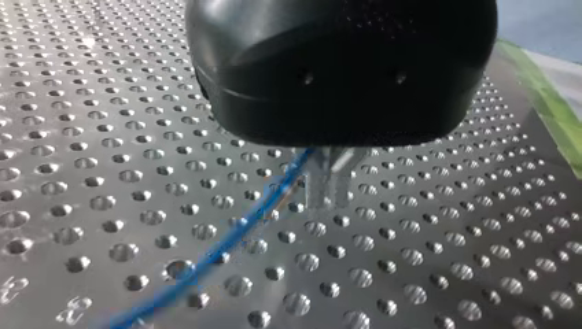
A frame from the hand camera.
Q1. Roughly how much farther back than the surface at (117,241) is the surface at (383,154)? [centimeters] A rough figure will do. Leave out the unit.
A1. 10

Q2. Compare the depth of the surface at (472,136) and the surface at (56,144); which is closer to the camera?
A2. surface at (56,144)

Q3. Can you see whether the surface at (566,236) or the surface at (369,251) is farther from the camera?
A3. surface at (566,236)

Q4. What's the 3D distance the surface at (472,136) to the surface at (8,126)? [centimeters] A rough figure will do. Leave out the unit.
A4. 27

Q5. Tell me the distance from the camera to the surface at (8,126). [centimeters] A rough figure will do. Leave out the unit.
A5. 19

